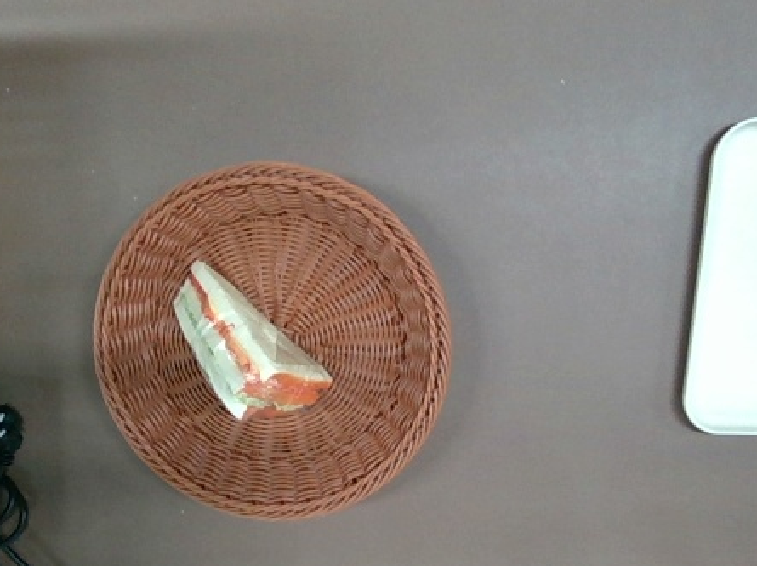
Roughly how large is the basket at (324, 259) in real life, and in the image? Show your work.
Real size ~ 29.2 cm
Opposite edges: (272, 164), (272, 519)
Size in pixels = 519 - 164 = 355 px
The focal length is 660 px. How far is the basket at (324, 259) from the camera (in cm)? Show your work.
Distance from the camera = focal length * real size / size in pixels = 660 * 29.2 / 355 = 54.3 cm
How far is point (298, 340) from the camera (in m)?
0.57
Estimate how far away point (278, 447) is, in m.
0.60
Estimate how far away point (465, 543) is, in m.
0.62
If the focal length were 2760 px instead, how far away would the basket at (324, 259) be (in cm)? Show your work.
Distance from the camera = focal length * real size / size in pixels = 2760 * 29.2 / 355 = 227.0 cm
